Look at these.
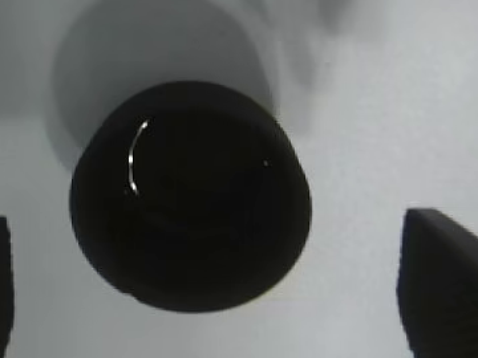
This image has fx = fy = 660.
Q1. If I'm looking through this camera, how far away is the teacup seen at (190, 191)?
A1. 17.4cm

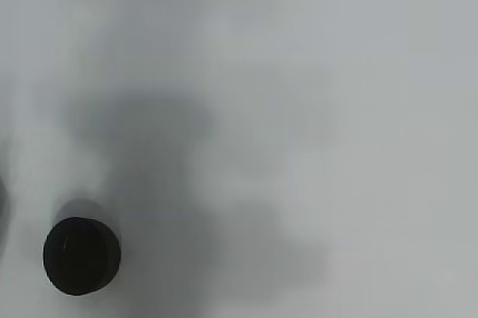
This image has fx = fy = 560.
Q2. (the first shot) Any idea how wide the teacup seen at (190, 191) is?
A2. 5.6cm

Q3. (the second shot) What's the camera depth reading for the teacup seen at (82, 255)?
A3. 32.2cm

